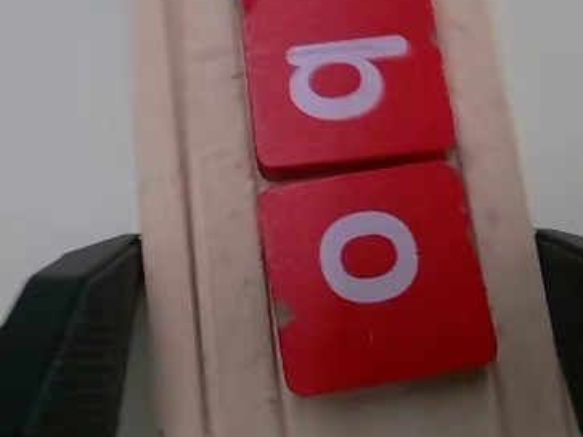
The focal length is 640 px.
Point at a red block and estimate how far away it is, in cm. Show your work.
Pixel: (381, 302)
Opposite edges: (359, 174), (394, 382)
Apparent size = √((394 - 359)² + (382 - 174)²) = 211 px
Physical size ≈ 2.9 cm
Distance = focal length × physical size / apparent size = 640 × 2.9 / 211 = 8.8 cm
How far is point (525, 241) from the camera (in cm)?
9.2
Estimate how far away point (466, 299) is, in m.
0.086
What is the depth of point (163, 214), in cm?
9.4
